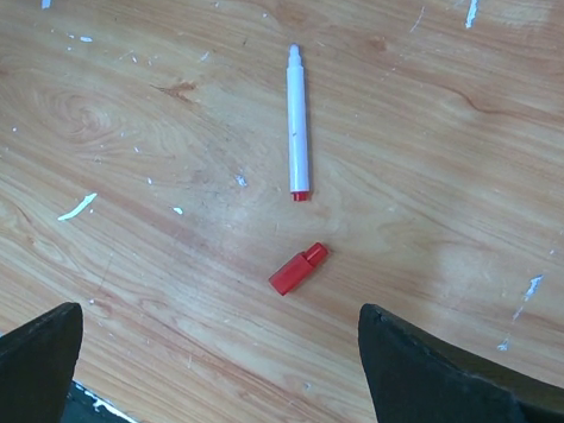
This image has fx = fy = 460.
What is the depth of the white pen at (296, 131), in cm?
24.3
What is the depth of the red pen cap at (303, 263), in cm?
24.4
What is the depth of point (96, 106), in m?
0.292
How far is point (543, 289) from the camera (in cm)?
22.2
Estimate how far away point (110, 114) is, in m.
0.289
